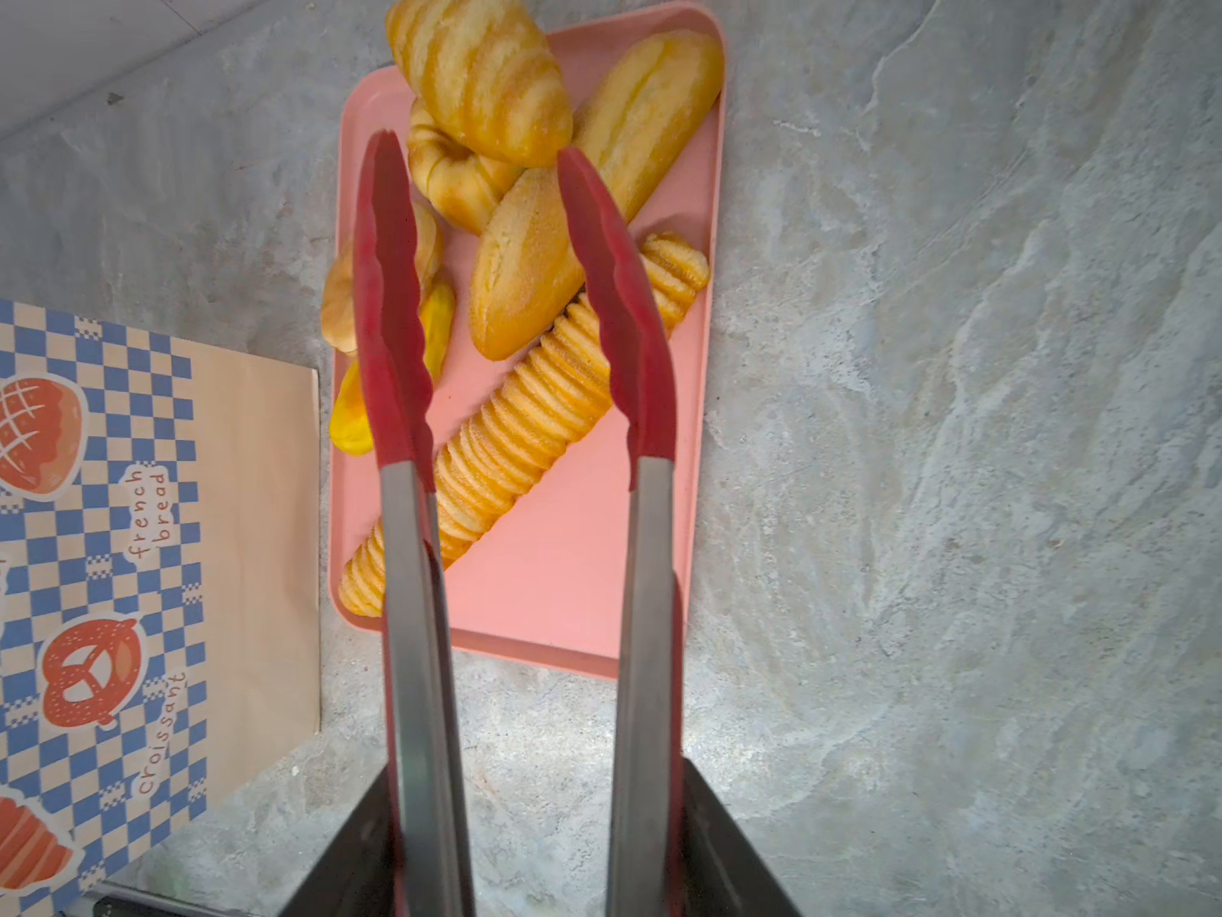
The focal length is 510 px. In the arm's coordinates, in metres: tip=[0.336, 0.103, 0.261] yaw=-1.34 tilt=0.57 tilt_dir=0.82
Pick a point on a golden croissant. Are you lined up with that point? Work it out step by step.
Golden croissant: pixel (473, 55)
Going straight down, the gripper lands at: (673, 576)
Gap right in the image ≈ -0.087 m
Gap up in the image ≈ 0.250 m
Image right, in the arm's axes = (cos(yaw), sin(yaw)) = (cos(-1.34), sin(-1.34)) = (0.229, -0.973)
Image up, in the arm's axes = (-sin(yaw), cos(yaw)) = (0.973, 0.229)
Move = gap right × image right + gap up × image up = -0.087 × (0.229, -0.973) + 0.250 × (0.973, 0.229) = (0.223, 0.142) m
Target = tip + move = (0.336, 0.103) + (0.223, 0.142) = (0.559, 0.245) m
Distance to move = √(0.223² + 0.142²) = 0.264 m
Lined up (within 0.02 m)? 0.264 ≥ 0.02, so no
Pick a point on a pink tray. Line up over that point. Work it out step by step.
Pink tray: pixel (534, 590)
Going straight down, the gripper lands at: (673, 576)
Gap right in the image ≈ -0.093 m
Gap up in the image ≈ -0.014 m
Image right, in the arm's axes = (cos(yaw), sin(yaw)) = (cos(-1.34), sin(-1.34)) = (0.229, -0.973)
Image up, in the arm's axes = (-sin(yaw), cos(yaw)) = (0.973, 0.229)
Move = gap right × image right + gap up × image up = -0.093 × (0.229, -0.973) + (-0.014) × (0.973, 0.229) = (-0.035, 0.087) m
Target = tip + move = (0.336, 0.103) + (-0.035, 0.087) = (0.301, 0.190) m
Distance to move = √((-0.035)² + 0.087²) = 0.094 m
Lined up already (within 0.02 m)? 0.094 ≥ 0.02, so no
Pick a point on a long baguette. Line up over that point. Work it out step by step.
Long baguette: pixel (549, 403)
Going straight down, the gripper lands at: (673, 576)
Gap right in the image ≈ -0.070 m
Gap up in the image ≈ 0.099 m
Image right, in the arm's axes = (cos(yaw), sin(yaw)) = (cos(-1.34), sin(-1.34)) = (0.229, -0.973)
Image up, in the arm's axes = (-sin(yaw), cos(yaw)) = (0.973, 0.229)
Move = gap right × image right + gap up × image up = -0.070 × (0.229, -0.973) + 0.099 × (0.973, 0.229) = (0.080, 0.091) m
Target = tip + move = (0.336, 0.103) + (0.080, 0.091) = (0.416, 0.194) m
Distance to move = √(0.080² + 0.091²) = 0.121 m
Lined up already (within 0.02 m)? 0.121 ≥ 0.02, so no
